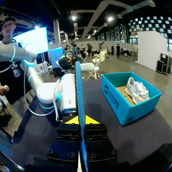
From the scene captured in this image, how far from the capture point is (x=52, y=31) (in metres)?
4.772

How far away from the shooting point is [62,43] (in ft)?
19.409

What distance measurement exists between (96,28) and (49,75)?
6541 millimetres

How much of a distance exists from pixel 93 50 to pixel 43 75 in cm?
482.4

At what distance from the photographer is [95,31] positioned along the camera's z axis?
20.452 ft

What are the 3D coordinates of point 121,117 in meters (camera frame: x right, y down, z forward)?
(0.180, 0.158, 0.323)

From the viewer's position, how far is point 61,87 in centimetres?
32.2

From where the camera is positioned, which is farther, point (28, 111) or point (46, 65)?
point (46, 65)

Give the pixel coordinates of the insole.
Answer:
(78,90)

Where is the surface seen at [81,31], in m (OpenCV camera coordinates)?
(-0.380, -5.455, 6.083)

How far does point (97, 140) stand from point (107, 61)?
5666 millimetres

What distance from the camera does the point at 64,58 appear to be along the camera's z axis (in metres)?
2.435

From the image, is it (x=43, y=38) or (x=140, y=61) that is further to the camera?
(x=140, y=61)

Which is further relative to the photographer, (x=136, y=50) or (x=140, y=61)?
(x=136, y=50)

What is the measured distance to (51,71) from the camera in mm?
3718

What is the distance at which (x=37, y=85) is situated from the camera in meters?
0.360

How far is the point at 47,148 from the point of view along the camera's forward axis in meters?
0.226

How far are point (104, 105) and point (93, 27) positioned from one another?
320.13 inches
